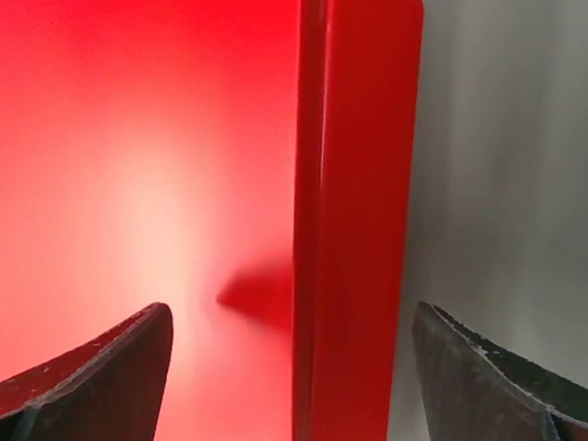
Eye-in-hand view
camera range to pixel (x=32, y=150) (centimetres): 18
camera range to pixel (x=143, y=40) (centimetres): 15
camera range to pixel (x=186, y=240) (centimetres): 15
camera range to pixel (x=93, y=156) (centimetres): 17
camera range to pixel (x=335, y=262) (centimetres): 15
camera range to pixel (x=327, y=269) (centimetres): 14
